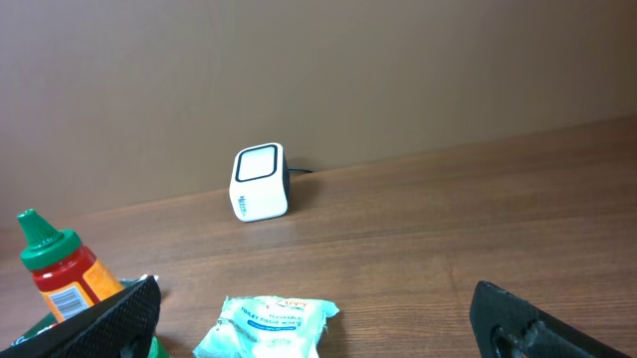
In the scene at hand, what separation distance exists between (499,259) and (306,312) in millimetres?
207

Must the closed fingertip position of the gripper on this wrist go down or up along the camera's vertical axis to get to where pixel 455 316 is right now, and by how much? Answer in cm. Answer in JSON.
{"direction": "down", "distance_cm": 8.9}

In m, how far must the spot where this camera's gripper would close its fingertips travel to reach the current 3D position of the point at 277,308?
0.24

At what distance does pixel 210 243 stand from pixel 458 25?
516mm

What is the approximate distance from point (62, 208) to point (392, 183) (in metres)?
0.76

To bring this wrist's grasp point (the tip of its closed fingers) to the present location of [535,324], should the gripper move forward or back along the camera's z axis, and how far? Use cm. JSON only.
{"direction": "back", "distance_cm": 2.6}

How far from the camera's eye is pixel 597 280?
0.28 meters

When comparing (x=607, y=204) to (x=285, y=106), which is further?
(x=285, y=106)

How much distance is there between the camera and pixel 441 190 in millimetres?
477

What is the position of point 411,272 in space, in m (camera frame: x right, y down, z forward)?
(0.103, 0.102, 0.345)

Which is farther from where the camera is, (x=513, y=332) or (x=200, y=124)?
(x=200, y=124)

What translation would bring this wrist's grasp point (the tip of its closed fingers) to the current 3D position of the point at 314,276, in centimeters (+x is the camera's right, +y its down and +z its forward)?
(-0.2, 8.1, 28.1)

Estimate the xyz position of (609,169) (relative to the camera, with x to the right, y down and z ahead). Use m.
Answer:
(0.391, -0.011, 0.425)

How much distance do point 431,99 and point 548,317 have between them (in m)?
0.54

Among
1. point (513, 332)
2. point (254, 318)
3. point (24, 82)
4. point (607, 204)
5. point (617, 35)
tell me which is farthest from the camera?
point (24, 82)

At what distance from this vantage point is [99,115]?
0.64 metres

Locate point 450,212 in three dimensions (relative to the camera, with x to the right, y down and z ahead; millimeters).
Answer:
(178, 46, 425)

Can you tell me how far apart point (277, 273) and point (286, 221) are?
0.12 meters

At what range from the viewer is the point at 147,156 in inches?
26.28

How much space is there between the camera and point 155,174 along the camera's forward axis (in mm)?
686

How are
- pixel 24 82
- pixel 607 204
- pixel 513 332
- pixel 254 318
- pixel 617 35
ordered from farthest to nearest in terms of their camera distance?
1. pixel 24 82
2. pixel 617 35
3. pixel 607 204
4. pixel 254 318
5. pixel 513 332

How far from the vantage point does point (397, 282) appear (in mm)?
337

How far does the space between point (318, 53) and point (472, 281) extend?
415 mm

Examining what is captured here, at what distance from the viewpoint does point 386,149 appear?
61.1cm

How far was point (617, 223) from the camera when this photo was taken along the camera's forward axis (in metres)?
0.34

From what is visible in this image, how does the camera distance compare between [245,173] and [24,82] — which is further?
[24,82]

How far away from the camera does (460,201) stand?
1.445 ft
